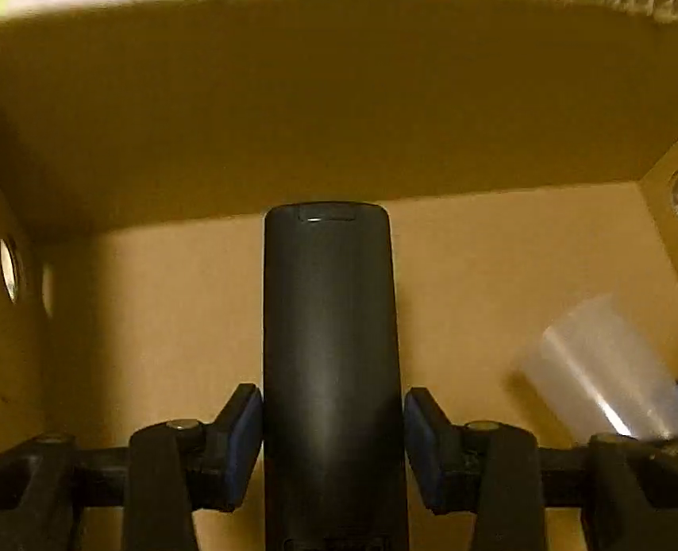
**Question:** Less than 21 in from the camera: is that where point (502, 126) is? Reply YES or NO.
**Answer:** YES.

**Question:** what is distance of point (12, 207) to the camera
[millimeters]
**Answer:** 208 mm.

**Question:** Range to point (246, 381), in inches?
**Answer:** 9.2 in.

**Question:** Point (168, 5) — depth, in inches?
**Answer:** 5.8 in.

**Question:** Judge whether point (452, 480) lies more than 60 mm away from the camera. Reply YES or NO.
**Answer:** YES.

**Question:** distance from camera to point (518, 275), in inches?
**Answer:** 10.8 in.

